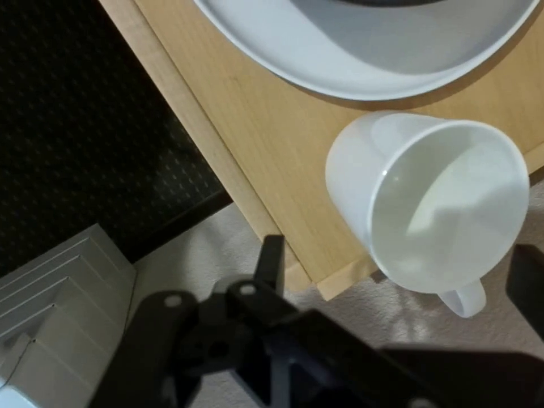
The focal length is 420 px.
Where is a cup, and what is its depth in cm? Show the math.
Location: (354, 165)
Opposite edges: (329, 152), (515, 239)
Size in pixels = sqrt((515 - 329)^2 + (239 - 152)^2) = 205 px
True size ≈ 12.3 cm
Distance from the camera = focal length * true size / size in pixels = 420 * 12.3 / 205 = 25.2 cm
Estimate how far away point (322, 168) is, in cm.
29.1
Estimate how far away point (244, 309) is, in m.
0.106
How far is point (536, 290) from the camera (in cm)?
14.0
